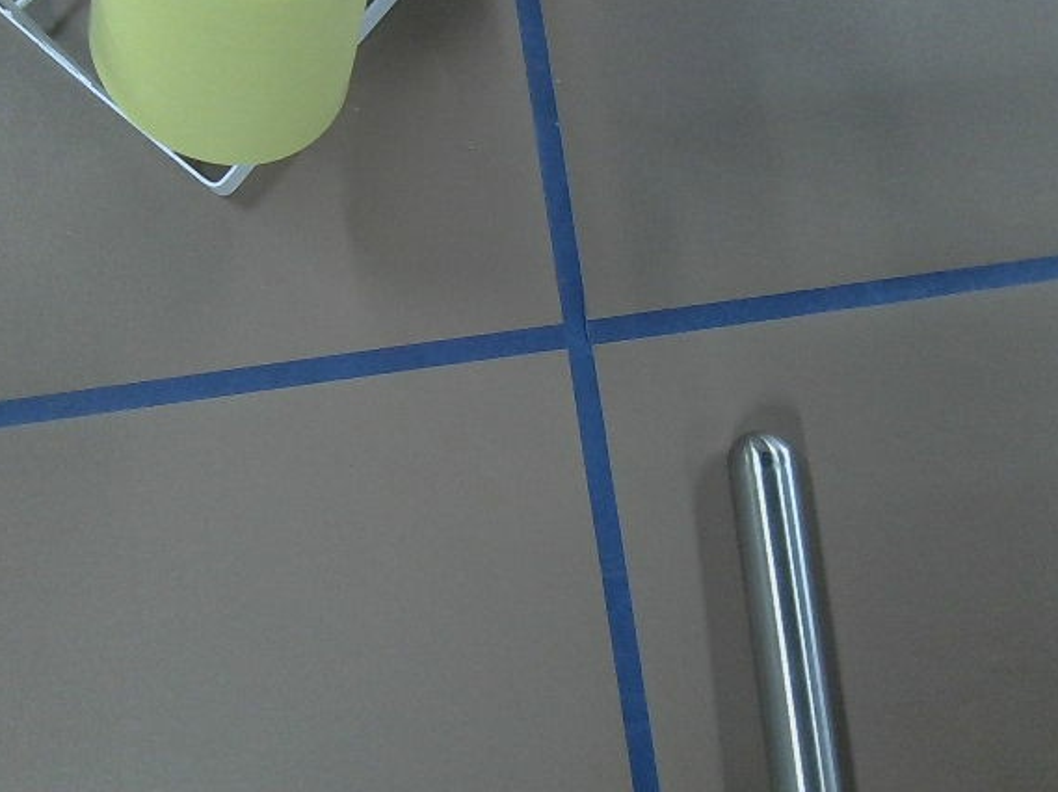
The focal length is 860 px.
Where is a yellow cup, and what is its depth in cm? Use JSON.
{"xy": [227, 0], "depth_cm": 19.1}
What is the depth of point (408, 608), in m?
0.327
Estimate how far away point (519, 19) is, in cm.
34.6
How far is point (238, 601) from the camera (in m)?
0.326
